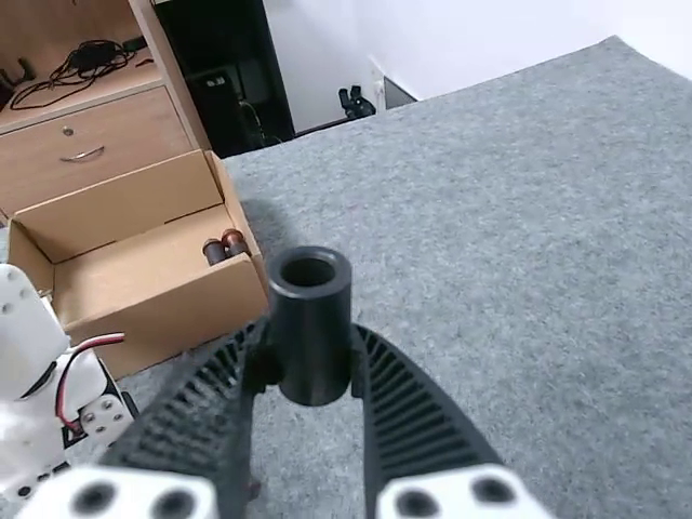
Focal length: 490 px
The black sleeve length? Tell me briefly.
Estimated 43 mm.

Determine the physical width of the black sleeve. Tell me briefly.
Just about 20 mm.

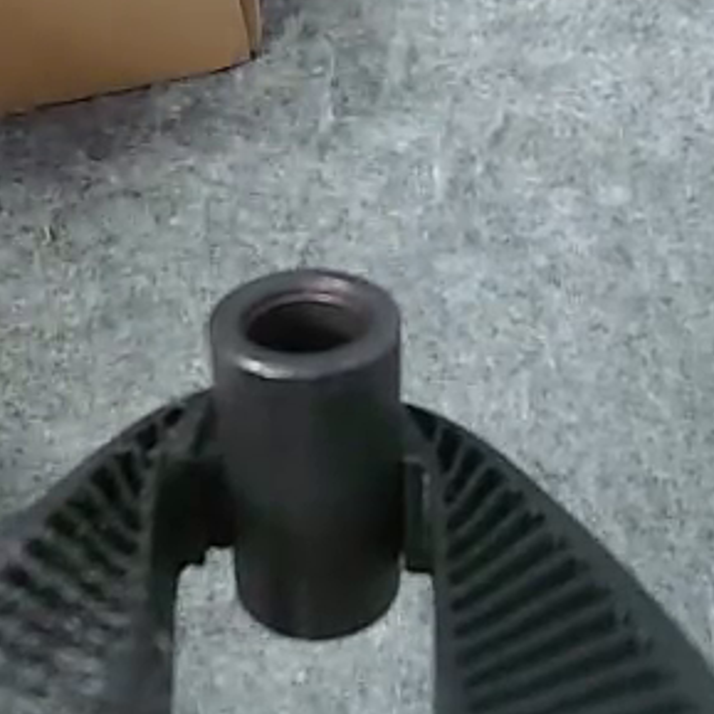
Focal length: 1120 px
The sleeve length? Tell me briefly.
Estimated 42 mm.

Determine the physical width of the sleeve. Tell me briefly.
Just about 20 mm.

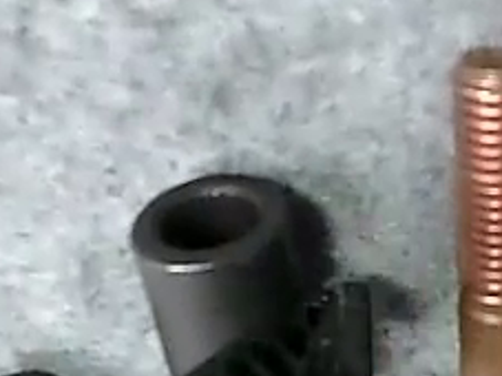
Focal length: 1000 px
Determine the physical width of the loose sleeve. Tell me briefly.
Just about 23 mm.

